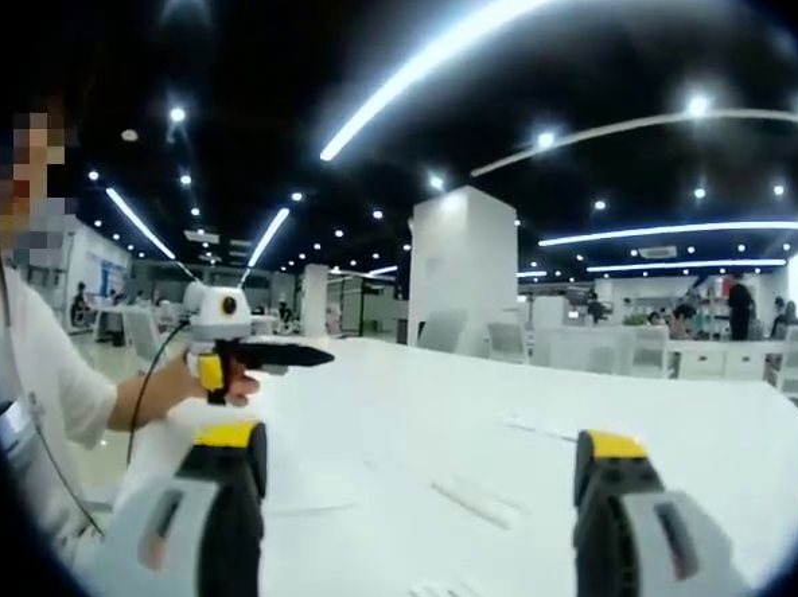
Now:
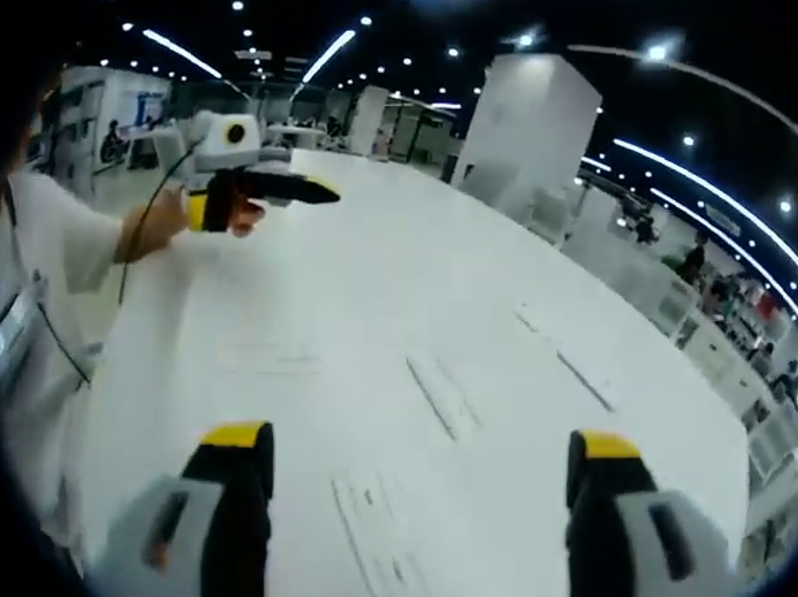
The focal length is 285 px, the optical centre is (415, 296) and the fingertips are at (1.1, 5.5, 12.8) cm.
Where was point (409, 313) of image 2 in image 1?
[419, 451]
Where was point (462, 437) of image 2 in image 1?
[513, 526]
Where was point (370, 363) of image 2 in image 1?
[400, 495]
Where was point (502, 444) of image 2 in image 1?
[550, 516]
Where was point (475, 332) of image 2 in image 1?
[483, 449]
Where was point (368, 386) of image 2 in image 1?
[405, 513]
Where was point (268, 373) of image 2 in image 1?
[304, 517]
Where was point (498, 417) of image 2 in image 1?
[535, 500]
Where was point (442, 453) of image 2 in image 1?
[500, 544]
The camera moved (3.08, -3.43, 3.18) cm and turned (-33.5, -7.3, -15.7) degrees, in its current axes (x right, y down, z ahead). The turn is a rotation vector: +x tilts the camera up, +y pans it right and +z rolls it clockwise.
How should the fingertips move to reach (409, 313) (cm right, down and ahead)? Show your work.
In image 1: (419, 451)
Lens distortion: too large to triangulate
Depth by eye ≈ 36.2 cm
Right of the camera = (x - centre x) · depth / focal length = (409 - 415) · 36.2 / 285 = -0.8 cm
Down from the camera = (y - centre y) · depth / focal length = (313 - 296) · 36.2 / 285 = 2.2 cm
Offset = (right, down, depth) - fingertips = (-0.8, 2.2, 36.2) - (1.1, 5.5, 12.8) = (-1.9, -3.3, 23.4) cm
Between the fingers? no
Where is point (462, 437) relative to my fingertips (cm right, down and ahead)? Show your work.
In image 1: (513, 526)
Lens distortion: too large to triangulate
Depth by eye ≈ 22.6 cm
Right of the camera ≈ 4.1 cm
Down from the camera ≈ 12.4 cm
Offset = (right, down, depth) - fingertips = (4.1, 12.4, 22.6) - (1.1, 5.5, 12.8) = (3.0, 6.9, 9.8) cm
Between the fingers? no
